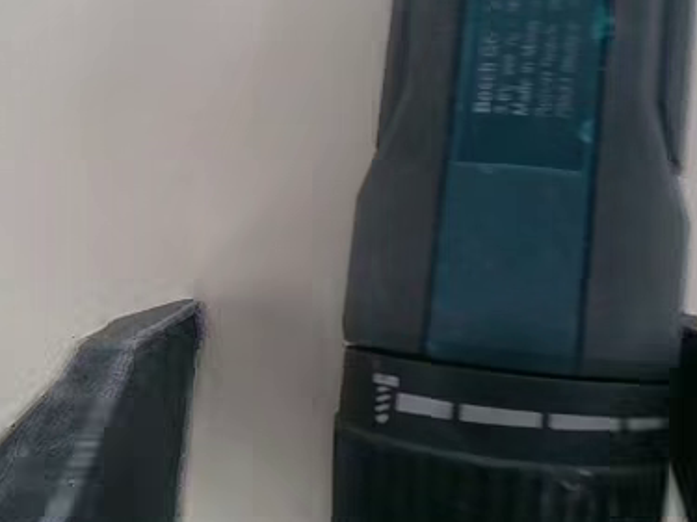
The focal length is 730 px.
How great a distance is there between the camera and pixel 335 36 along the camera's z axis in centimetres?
10.3

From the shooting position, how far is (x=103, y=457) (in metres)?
0.07

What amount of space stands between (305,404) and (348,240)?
0.076 ft

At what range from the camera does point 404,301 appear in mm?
80

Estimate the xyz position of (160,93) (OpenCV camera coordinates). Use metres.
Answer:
(-0.026, -0.023, 0.103)

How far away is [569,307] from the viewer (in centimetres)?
7.5

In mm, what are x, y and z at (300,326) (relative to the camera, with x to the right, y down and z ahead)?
(-6, 9, 102)

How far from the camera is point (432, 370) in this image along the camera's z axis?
0.256 feet

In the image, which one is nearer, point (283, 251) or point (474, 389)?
point (474, 389)

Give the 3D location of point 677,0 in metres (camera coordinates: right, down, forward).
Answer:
(0.036, -0.028, 0.077)

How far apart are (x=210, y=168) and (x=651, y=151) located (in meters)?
0.06

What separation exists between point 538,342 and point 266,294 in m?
0.04

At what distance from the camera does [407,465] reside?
0.257ft

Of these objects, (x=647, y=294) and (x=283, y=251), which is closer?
(x=647, y=294)

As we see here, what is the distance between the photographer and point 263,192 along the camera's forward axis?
0.10 m

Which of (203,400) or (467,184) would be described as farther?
(203,400)

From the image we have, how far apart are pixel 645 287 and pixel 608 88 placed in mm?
21

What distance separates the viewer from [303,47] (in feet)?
0.34

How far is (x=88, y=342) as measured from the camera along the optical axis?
0.08 m
